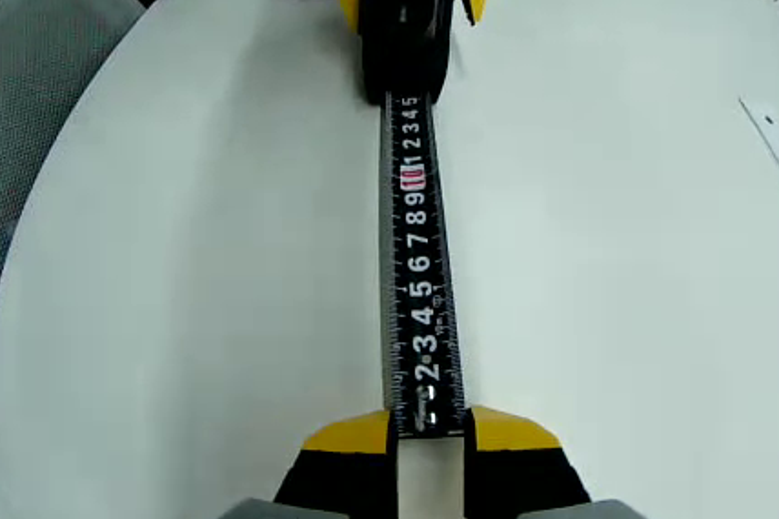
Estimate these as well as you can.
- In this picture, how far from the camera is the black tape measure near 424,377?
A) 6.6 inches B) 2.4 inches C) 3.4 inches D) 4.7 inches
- D
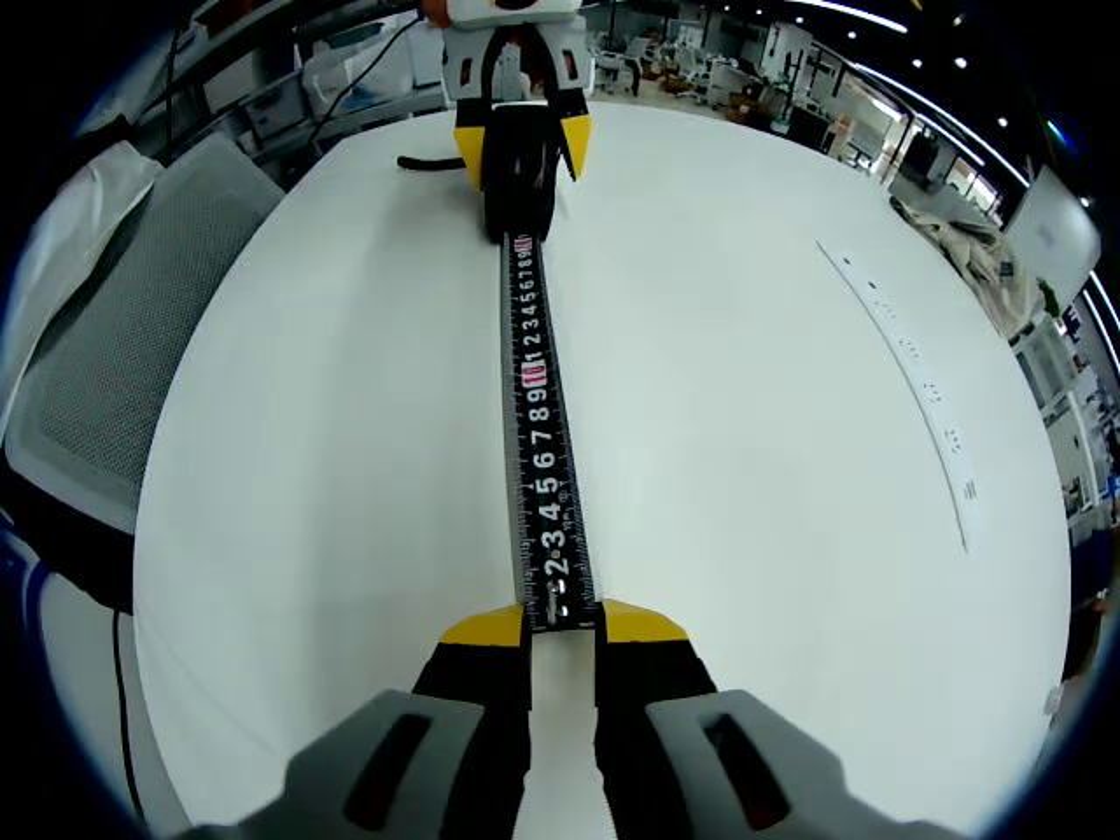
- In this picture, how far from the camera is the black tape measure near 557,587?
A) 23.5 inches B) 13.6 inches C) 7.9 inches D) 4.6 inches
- D
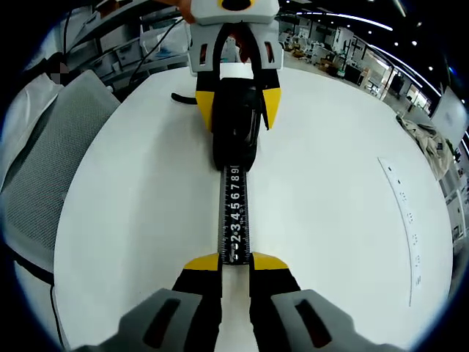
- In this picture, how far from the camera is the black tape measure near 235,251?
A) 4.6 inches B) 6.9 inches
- A
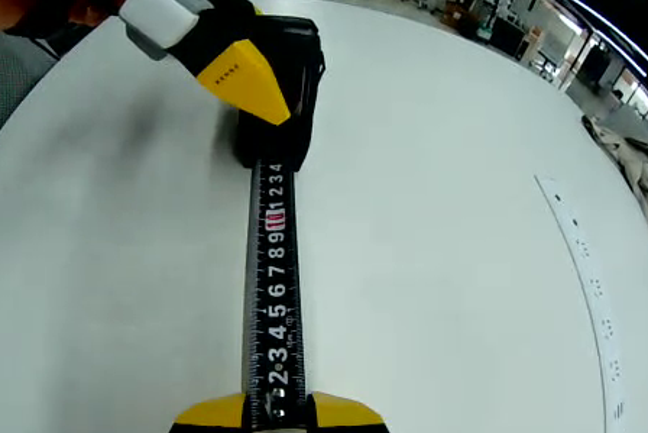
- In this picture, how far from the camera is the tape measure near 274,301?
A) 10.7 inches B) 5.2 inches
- B
